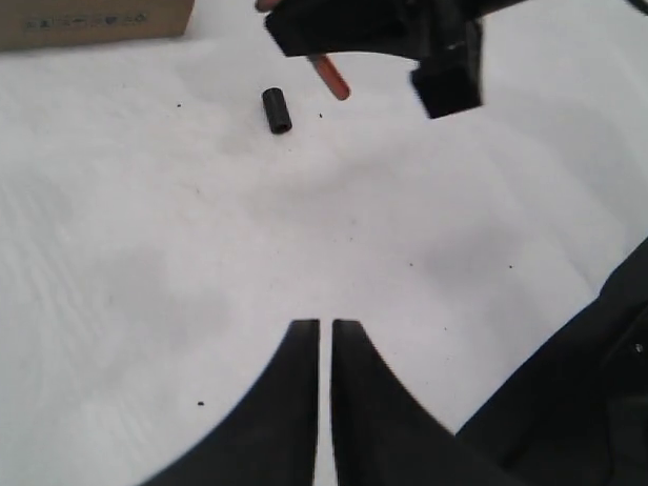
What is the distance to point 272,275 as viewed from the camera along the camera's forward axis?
374 millimetres

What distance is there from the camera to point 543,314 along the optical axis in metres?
0.450

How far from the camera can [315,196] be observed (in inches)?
16.38

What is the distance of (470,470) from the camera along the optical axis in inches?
2.55

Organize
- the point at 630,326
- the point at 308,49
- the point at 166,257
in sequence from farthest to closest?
the point at 630,326
the point at 166,257
the point at 308,49

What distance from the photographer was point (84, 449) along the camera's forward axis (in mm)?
288

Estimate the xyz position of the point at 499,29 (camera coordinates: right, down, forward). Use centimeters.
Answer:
(20.2, -24.6, 59.6)

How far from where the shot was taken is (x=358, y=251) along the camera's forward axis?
40.8 cm

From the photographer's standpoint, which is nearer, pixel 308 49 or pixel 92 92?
pixel 308 49

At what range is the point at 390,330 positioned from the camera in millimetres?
391

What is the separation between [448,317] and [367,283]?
72 mm

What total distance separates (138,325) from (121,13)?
0.218 m

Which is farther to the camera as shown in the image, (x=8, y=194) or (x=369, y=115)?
(x=369, y=115)

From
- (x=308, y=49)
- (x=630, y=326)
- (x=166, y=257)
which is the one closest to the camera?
(x=308, y=49)

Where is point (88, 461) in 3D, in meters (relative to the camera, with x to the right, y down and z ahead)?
(-0.126, 0.117, 0.287)

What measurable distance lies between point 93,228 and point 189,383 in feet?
0.383

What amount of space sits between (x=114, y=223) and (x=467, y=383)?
0.906 feet

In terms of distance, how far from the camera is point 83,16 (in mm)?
349

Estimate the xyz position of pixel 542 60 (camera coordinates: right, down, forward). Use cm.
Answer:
(25.4, -21.3, 60.3)

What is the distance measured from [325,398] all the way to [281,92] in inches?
9.70

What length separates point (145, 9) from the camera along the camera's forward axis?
0.371 meters

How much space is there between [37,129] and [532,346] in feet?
1.329
